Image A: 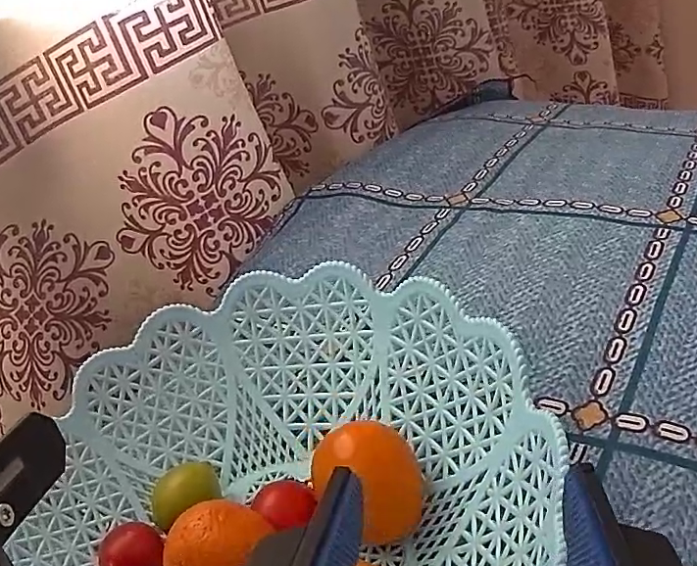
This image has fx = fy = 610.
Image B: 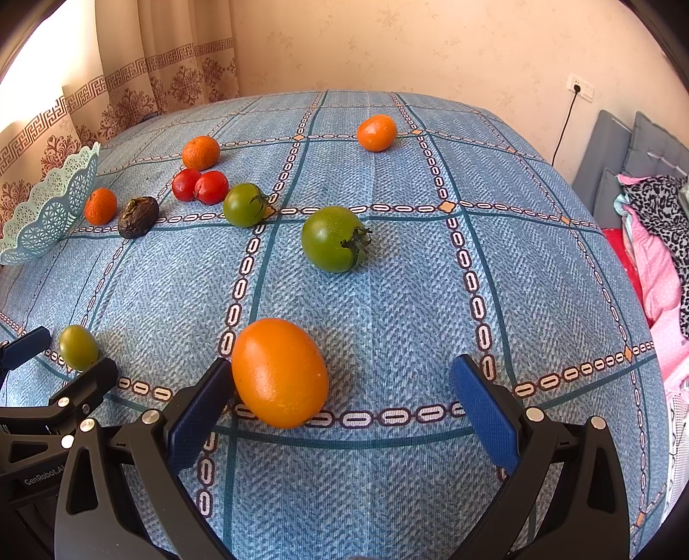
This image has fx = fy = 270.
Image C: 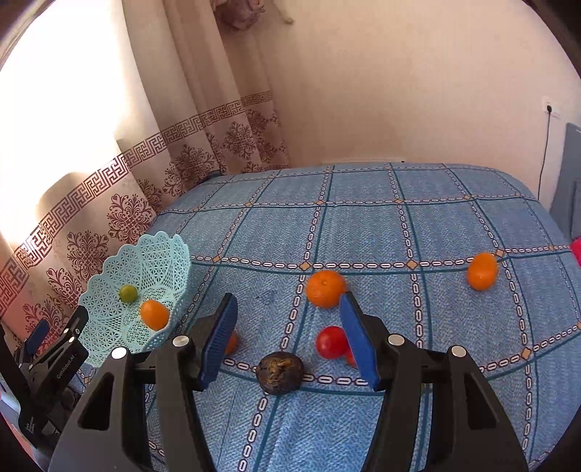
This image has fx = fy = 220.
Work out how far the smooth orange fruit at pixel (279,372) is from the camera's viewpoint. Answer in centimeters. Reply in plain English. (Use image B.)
Depth: 8.3cm.
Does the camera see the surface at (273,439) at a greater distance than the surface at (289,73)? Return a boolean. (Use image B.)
false
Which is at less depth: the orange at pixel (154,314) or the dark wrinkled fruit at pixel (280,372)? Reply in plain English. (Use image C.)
The dark wrinkled fruit, by the look of it.
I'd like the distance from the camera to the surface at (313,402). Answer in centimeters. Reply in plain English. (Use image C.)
About 14.8cm.
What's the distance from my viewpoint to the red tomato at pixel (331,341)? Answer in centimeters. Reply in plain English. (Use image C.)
Depth: 16.9cm.
